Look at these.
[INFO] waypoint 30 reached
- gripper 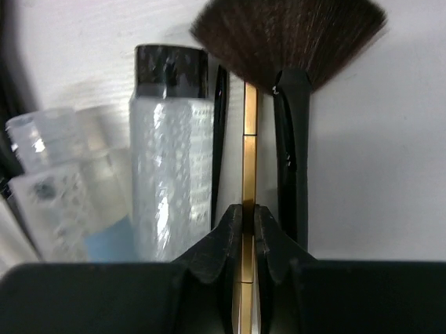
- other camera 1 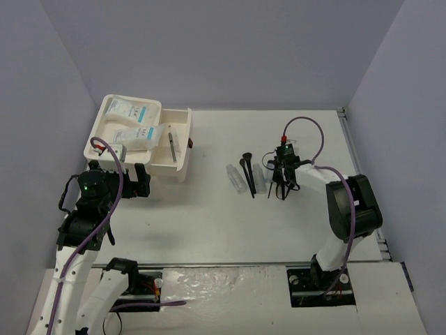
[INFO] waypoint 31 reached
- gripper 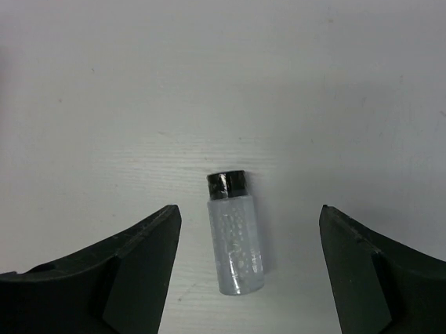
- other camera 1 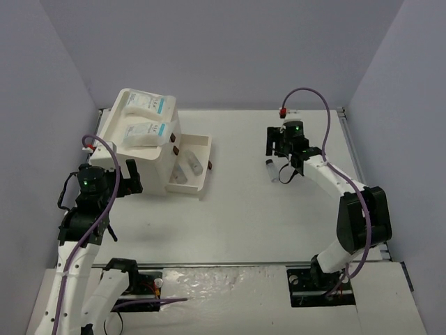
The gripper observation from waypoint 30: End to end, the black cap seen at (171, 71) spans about 27 mm.
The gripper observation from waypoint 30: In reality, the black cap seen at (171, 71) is 19 mm wide.
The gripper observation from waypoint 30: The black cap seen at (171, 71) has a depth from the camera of 114 mm.
